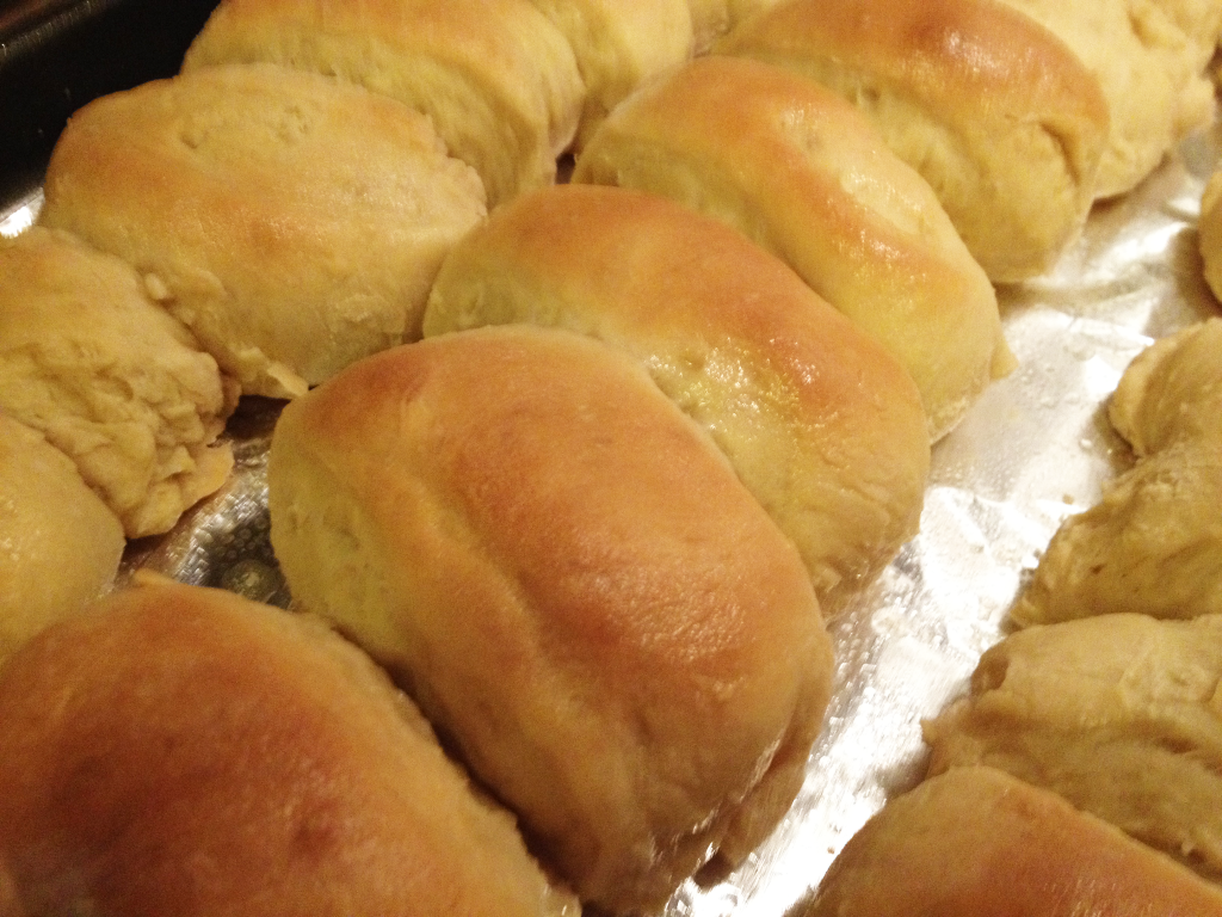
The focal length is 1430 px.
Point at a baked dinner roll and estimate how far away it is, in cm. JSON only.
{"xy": [717, 357], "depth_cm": 22.0}
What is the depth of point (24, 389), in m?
0.225
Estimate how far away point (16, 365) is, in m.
0.224
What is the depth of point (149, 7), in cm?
31.2
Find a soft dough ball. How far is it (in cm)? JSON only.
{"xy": [266, 211], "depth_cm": 24.1}
